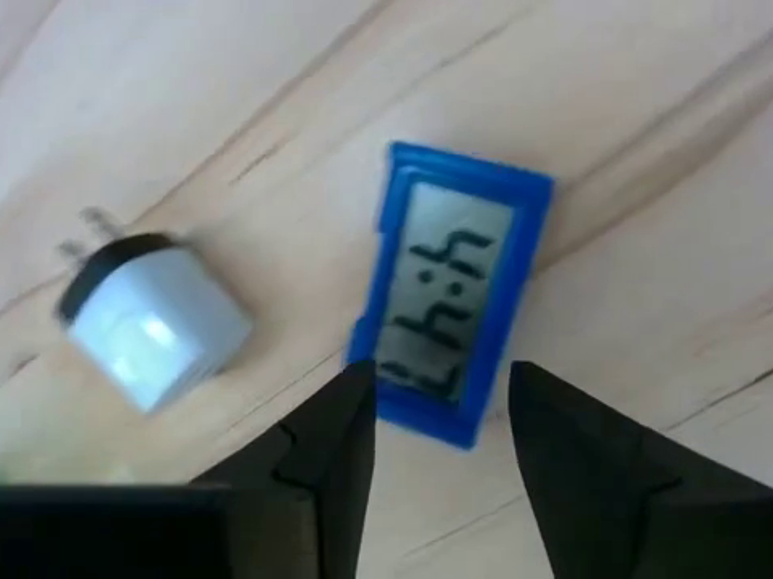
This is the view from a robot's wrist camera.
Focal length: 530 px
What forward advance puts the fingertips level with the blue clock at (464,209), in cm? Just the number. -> 1.1
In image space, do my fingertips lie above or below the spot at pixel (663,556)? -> Above.
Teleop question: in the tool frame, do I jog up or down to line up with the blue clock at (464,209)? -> up
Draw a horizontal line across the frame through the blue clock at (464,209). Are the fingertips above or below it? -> Below.
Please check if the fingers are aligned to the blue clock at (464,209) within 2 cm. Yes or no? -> No.
